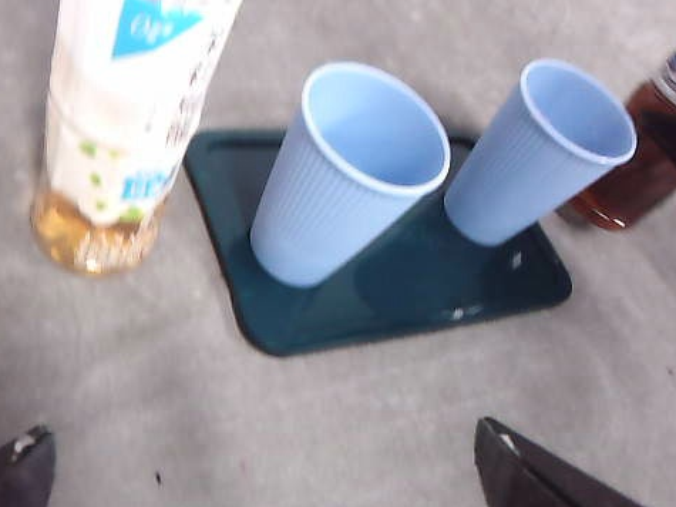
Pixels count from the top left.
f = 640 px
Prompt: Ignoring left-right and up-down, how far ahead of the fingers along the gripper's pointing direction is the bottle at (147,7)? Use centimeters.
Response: 13.0 cm in the pointing direction.

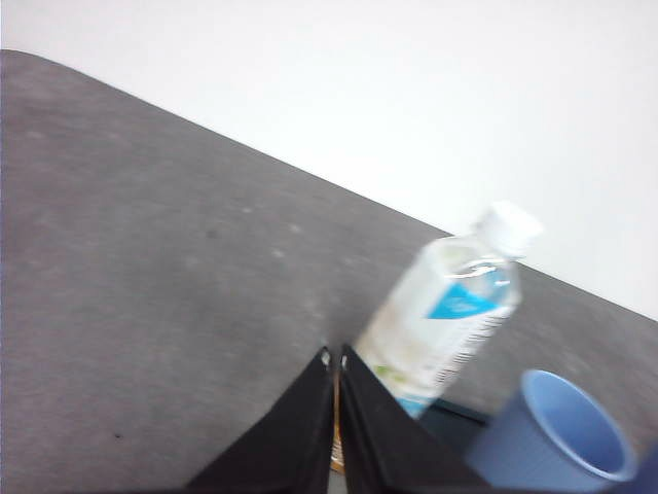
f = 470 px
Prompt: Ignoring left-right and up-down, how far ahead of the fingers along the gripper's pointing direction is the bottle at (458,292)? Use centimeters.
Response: 12.7 cm in the pointing direction.

